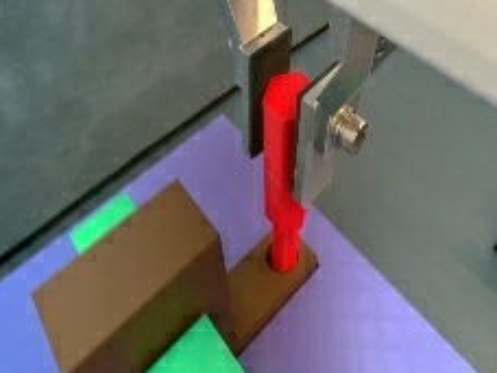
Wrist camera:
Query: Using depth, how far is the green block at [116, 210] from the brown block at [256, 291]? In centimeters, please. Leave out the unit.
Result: 8
